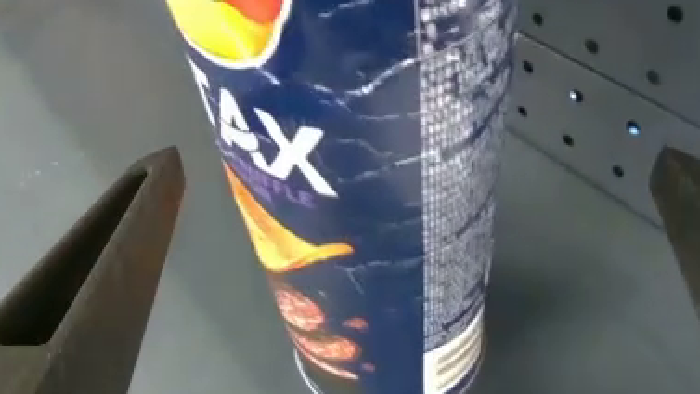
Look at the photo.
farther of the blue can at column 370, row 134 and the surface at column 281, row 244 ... the surface at column 281, row 244
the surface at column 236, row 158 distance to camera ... 12 centimeters
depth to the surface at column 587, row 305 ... 22 centimeters
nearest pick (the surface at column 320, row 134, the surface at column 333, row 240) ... the surface at column 320, row 134
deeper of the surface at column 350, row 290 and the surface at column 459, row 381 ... the surface at column 459, row 381
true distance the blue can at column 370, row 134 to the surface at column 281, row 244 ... 5 centimeters
